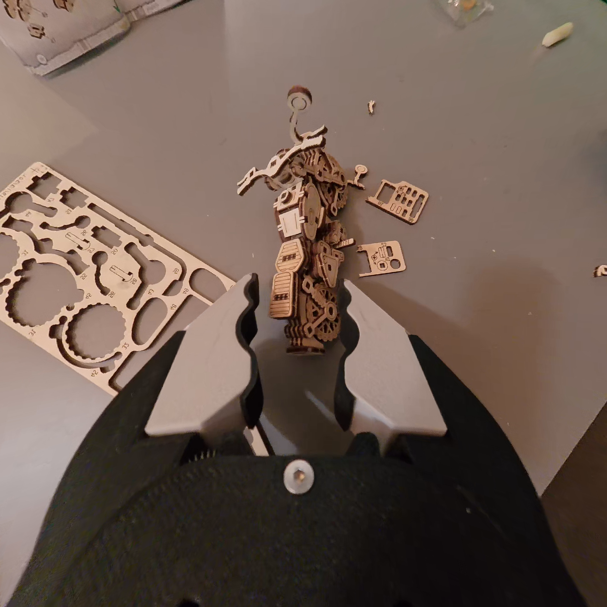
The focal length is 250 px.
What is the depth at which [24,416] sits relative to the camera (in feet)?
0.454

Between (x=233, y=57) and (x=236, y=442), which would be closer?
(x=236, y=442)

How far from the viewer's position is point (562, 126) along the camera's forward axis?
209 millimetres

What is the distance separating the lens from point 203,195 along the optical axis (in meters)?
0.176

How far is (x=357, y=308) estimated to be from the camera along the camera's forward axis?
4.19 inches

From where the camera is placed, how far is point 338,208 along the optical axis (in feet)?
0.546

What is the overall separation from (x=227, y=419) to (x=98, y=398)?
0.125m

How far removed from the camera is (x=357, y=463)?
0.172ft

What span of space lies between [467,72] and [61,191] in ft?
1.075

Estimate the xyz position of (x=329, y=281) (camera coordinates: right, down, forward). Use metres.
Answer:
(0.014, -0.012, 0.133)

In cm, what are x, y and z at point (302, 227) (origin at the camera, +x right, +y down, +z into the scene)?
(0.0, -3.8, 12.7)

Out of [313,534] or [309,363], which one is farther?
[309,363]

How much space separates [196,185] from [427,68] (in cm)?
21.7

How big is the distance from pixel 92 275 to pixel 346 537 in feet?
0.609

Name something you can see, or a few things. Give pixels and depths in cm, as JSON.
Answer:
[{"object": "plastic bag", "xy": [463, 9], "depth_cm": 22.9}, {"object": "punched-out wooden sheet", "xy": [85, 272], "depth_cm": 15.6}, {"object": "instruction booklet", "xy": [62, 29], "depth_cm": 18.0}, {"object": "stem", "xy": [298, 98], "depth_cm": 9.5}, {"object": "grey table", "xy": [460, 328], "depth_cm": 16.5}, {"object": "partly built wooden motorcycle model", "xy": [303, 243], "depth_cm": 12.9}]

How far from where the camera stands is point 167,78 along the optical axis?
197 mm

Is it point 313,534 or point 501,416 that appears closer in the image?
point 313,534

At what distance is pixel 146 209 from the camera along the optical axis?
0.171 meters
